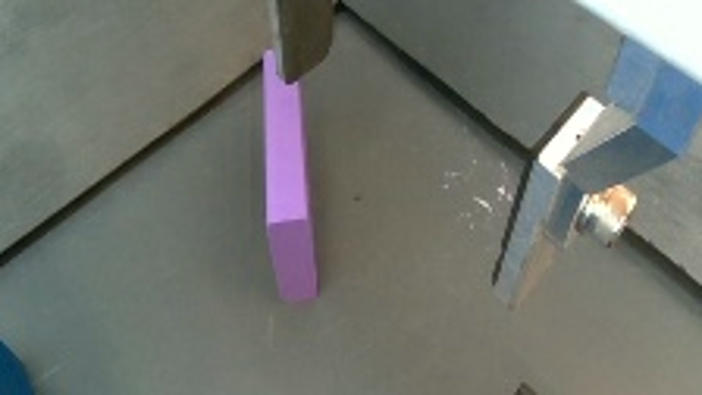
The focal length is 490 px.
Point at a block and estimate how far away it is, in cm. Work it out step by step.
Location: (289, 236)
Edge pixels: (269, 177), (306, 174)
Apparent size = √((306 - 269)² + (177 - 174)²) = 37 px
Actual size ≈ 1.8 cm
Distance = focal length · actual size / apparent size = 490 · 1.8 / 37 = 23.8 cm
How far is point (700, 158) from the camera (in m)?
0.26
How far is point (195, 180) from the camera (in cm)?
31.3
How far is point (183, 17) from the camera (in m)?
0.32
